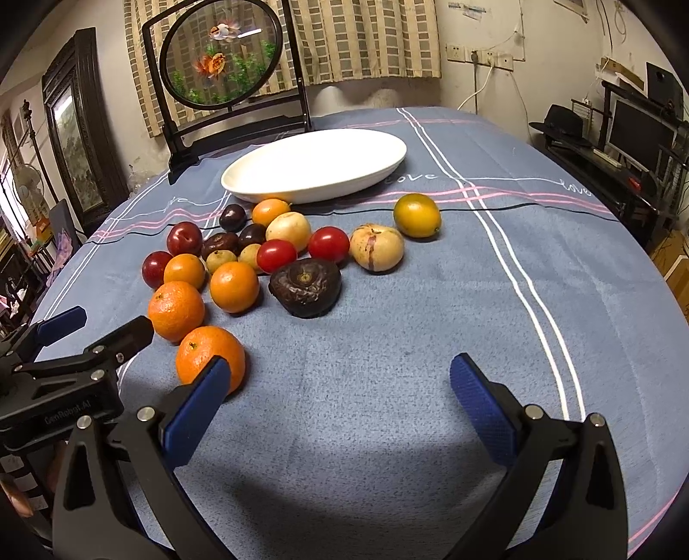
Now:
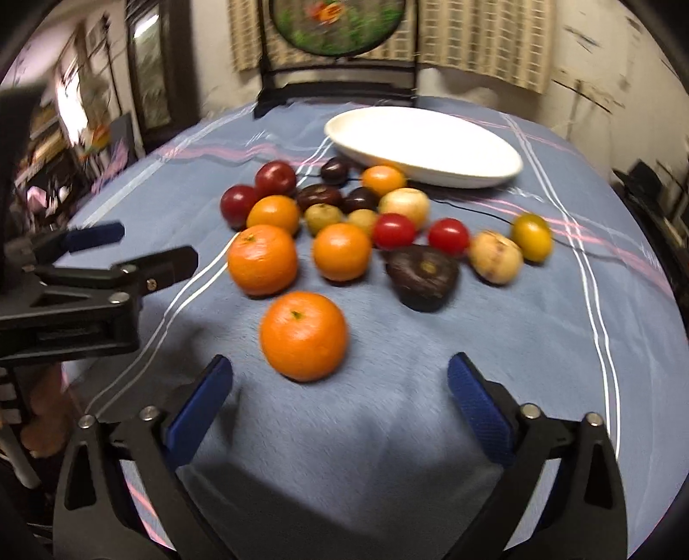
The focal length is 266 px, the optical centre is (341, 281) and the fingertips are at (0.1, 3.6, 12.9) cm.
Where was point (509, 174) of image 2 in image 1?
[391, 165]
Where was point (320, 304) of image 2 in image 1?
[210, 333]
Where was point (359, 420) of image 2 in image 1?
[266, 421]
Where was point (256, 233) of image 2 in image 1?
[163, 290]
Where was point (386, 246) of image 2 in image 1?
[268, 270]
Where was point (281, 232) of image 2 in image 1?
[184, 284]
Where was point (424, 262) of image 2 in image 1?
[301, 274]
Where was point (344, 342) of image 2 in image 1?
[242, 360]
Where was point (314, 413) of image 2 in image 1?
[229, 423]
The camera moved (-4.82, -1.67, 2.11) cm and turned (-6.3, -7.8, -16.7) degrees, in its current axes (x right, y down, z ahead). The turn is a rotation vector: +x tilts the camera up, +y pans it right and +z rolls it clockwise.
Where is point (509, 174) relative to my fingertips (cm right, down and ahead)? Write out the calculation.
In image 1: (391, 165)
Lens distortion: too large to triangulate
Depth by eye ≈ 21.5 cm
Right of the camera ≈ 17.2 cm
Down from the camera ≈ -10.9 cm
Offset = (right, down, depth) - fingertips = (17.2, -10.9, 21.5) - (0.1, 3.6, 12.9) = (17.1, -14.5, 8.6) cm
If I closed now, would that point be between the fingertips? no
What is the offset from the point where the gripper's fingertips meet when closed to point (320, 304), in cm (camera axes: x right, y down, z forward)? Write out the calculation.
In image 1: (210, 333)
Lens distortion: too large to triangulate
Depth by eye ≈ 12.3 cm
Right of the camera = (x - centre x) × depth / focal length = (320 - 341) × 12.3 / 266 = -1.0 cm
Down from the camera = (y - centre y) × depth / focal length = (304 - 281) × 12.3 / 266 = 1.1 cm
Offset = (right, down, depth) - fingertips = (-1.0, 1.1, 12.3) - (0.1, 3.6, 12.9) = (-1.1, -2.5, -0.6) cm
If I closed now, would that point be between the fingertips? no
